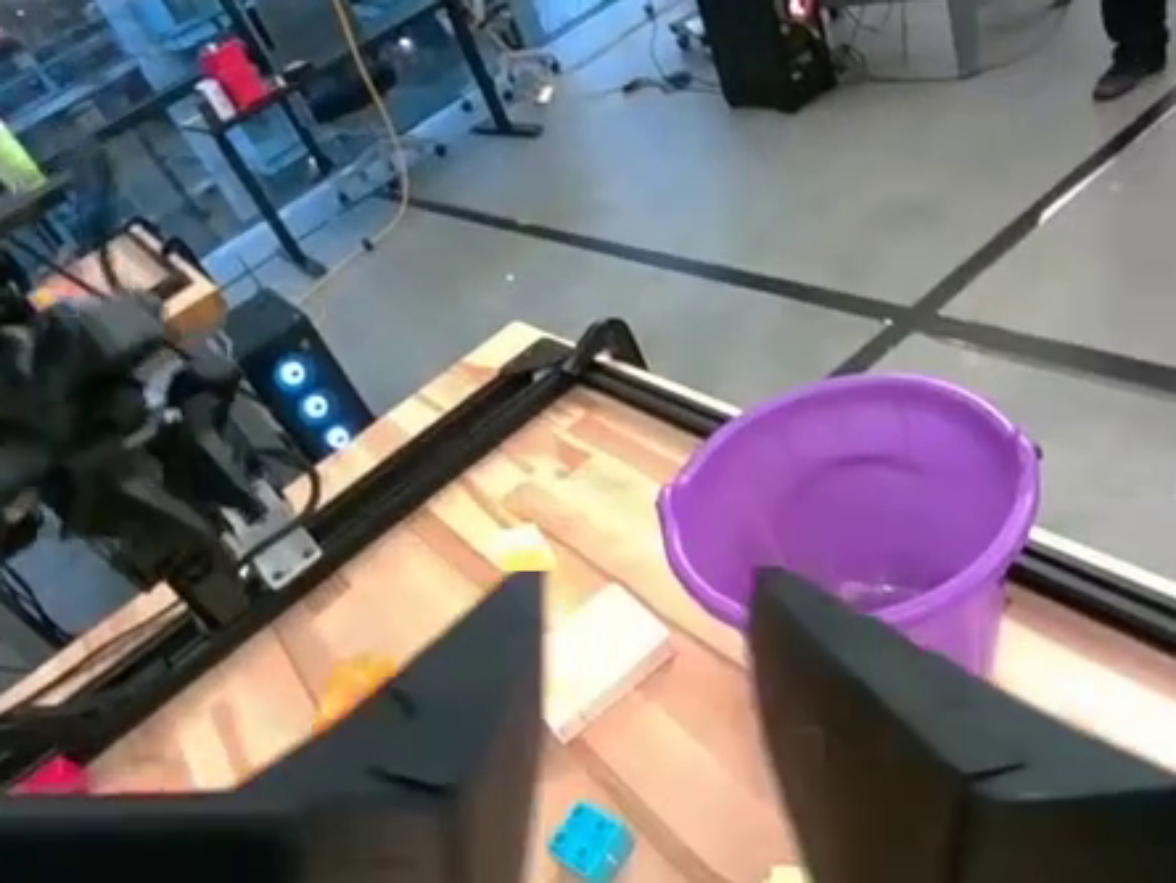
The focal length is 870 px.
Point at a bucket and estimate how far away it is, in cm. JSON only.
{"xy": [852, 519], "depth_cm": 49.4}
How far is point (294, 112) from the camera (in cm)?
449.6
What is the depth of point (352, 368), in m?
3.30
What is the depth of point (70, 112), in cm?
373.8
